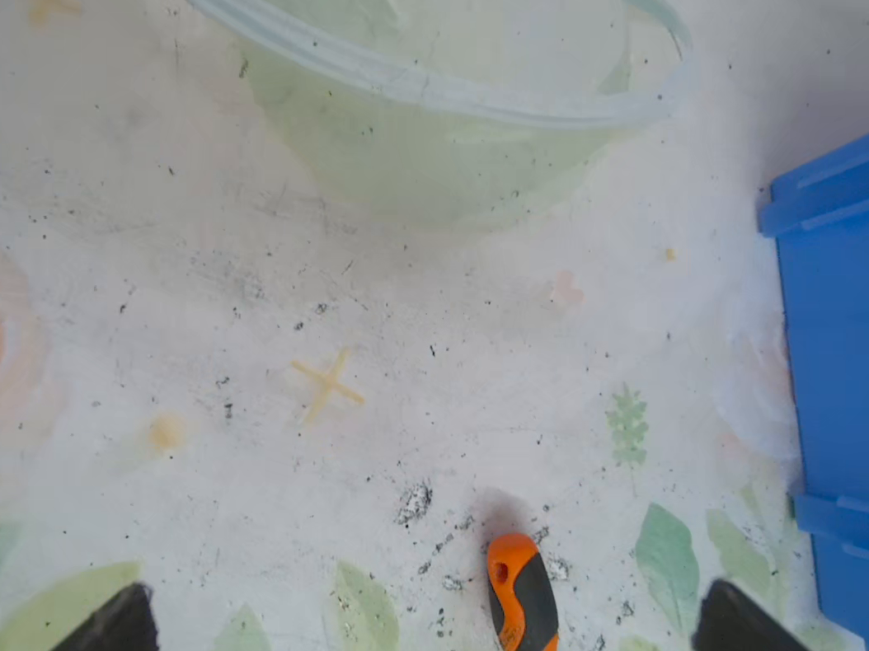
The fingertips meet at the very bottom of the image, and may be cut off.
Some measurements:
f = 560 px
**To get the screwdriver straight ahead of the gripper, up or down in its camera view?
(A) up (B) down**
B

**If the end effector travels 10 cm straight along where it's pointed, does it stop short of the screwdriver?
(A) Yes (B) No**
B

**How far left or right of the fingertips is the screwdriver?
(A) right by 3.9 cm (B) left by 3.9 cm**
A

